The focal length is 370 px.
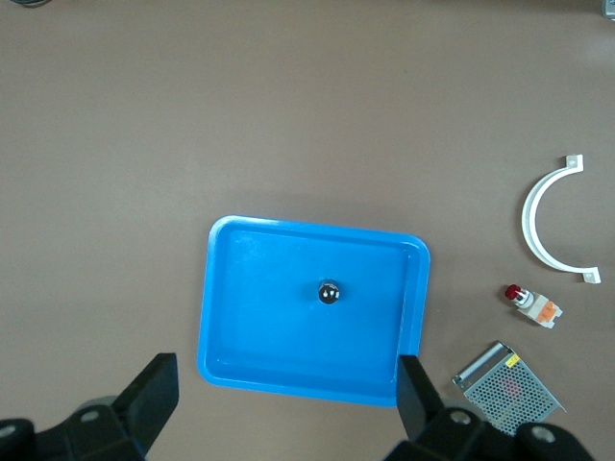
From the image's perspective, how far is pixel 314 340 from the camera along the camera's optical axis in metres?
0.590

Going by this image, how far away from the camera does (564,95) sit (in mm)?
572

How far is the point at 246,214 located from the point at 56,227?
31.0cm

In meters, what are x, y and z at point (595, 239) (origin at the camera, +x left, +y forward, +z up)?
(-0.446, 0.577, -0.008)

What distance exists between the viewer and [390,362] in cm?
58.8

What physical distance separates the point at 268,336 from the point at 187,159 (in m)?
0.308

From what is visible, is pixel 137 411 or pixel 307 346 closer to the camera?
pixel 137 411

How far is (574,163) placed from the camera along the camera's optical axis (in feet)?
1.830

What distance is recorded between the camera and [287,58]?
57.9cm

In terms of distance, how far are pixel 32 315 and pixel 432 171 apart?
2.243 ft

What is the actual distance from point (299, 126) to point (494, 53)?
323 millimetres

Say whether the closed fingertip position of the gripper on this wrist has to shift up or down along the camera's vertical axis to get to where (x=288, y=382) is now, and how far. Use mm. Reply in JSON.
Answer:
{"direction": "down", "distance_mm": 166}

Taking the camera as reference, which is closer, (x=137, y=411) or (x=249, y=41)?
(x=137, y=411)

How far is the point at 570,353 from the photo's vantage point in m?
0.585

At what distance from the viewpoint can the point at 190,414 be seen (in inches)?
23.60

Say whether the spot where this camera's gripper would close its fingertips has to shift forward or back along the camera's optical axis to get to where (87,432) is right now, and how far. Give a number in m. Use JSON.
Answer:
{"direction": "back", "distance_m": 0.068}

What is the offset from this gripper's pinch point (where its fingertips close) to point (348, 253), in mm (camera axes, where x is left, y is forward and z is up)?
(-69, 420, 33)

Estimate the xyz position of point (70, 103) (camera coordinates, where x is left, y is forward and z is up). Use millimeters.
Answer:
(382, 588, 210)

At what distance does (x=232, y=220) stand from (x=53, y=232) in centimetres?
29.9

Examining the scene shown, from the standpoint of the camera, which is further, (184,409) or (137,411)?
(184,409)

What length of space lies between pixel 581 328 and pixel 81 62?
89.8 cm

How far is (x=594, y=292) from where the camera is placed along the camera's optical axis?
580mm

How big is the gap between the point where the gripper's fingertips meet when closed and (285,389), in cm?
43.9

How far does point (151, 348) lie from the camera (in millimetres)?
598

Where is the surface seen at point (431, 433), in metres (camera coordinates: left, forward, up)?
(-0.032, 0.097, -0.052)
